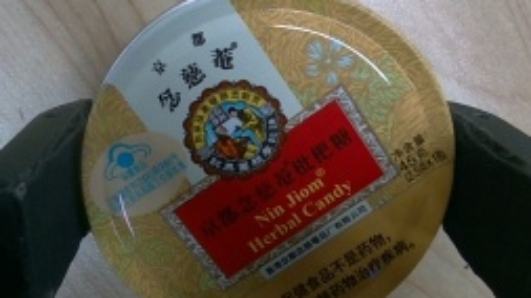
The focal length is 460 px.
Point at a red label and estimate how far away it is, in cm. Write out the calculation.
Location: (244, 215)
Opposite edges: (201, 247), (360, 137)
Apparent span = √((360 − 201)² + (247 − 137)²) = 193 px
True span ≈ 3.1 cm
Depth = focal length × true span / apparent span = 460 × 3.1 / 193 = 7.4 cm
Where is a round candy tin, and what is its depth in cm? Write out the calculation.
Location: (269, 147)
Opposite edges: (82, 161), (452, 161)
Apparent span = 452 − 82 = 370 px
True span ≈ 5.9 cm
Depth = focal length × true span / apparent span = 460 × 5.9 / 370 = 7.3 cm
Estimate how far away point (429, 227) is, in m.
0.075
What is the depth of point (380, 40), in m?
0.068
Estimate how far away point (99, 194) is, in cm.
7.2
